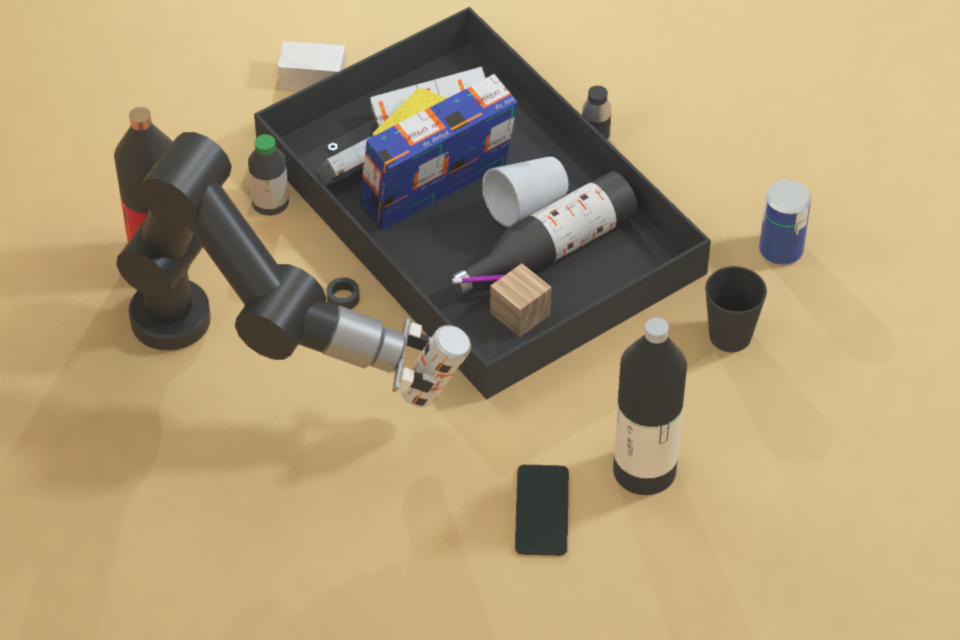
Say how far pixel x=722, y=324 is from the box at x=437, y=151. It's about 0.49 metres.
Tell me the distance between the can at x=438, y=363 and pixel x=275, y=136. Best guess: 0.57 metres.
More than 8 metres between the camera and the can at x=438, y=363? No
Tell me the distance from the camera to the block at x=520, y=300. Roughly 3.64 metres from the viewpoint.
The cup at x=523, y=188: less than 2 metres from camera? No
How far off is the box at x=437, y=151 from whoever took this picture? About 3.72 metres.
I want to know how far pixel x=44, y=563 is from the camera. Depth: 3.43 metres.
